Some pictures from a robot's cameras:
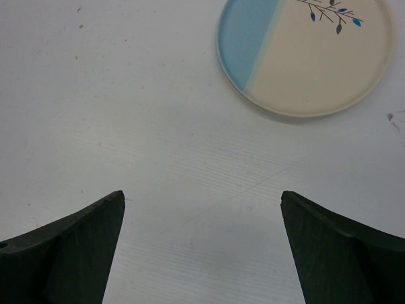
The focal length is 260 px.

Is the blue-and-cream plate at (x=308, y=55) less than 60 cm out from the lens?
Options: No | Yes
Yes
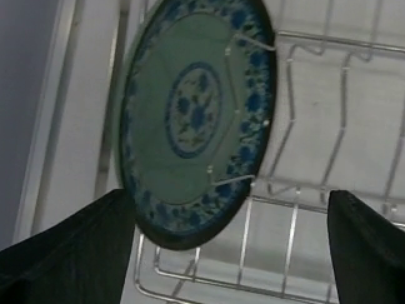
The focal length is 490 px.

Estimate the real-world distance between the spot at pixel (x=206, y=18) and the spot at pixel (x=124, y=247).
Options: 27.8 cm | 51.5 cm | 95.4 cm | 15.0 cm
15.0 cm
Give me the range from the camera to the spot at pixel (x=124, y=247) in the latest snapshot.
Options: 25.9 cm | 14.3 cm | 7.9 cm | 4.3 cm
14.3 cm
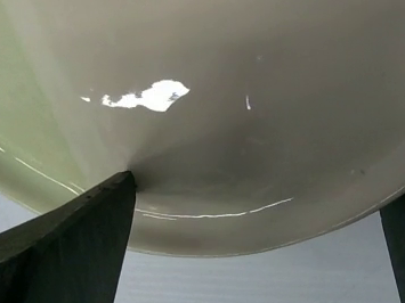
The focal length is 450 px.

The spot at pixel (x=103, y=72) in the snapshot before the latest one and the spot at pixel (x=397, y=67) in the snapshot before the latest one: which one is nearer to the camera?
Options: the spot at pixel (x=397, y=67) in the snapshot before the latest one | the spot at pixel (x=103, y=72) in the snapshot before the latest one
the spot at pixel (x=397, y=67) in the snapshot before the latest one
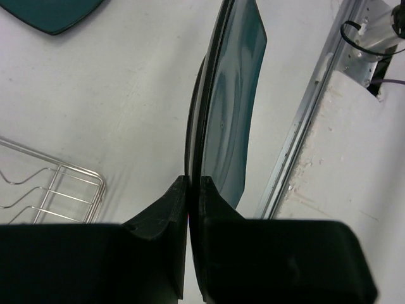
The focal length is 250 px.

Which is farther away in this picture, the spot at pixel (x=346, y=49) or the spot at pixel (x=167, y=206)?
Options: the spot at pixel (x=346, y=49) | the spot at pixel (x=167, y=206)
the spot at pixel (x=346, y=49)
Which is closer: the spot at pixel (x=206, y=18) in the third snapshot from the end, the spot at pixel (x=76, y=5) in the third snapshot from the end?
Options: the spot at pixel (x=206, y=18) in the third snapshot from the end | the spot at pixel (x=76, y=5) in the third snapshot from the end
the spot at pixel (x=206, y=18) in the third snapshot from the end
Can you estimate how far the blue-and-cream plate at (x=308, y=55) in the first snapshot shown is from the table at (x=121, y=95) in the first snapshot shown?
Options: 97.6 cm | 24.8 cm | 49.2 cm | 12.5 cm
24.8 cm
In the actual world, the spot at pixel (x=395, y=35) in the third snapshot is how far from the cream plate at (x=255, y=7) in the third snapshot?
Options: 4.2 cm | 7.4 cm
4.2 cm
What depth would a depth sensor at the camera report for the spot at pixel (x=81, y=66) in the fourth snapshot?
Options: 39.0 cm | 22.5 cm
39.0 cm
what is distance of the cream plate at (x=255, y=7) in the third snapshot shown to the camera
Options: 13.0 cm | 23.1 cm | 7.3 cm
13.0 cm
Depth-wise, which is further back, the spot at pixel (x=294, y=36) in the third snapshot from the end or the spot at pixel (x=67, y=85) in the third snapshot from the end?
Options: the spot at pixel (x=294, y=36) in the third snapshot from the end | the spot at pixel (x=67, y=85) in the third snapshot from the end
the spot at pixel (x=67, y=85) in the third snapshot from the end
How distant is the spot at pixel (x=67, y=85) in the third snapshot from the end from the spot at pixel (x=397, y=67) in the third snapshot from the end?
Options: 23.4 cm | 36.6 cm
23.4 cm
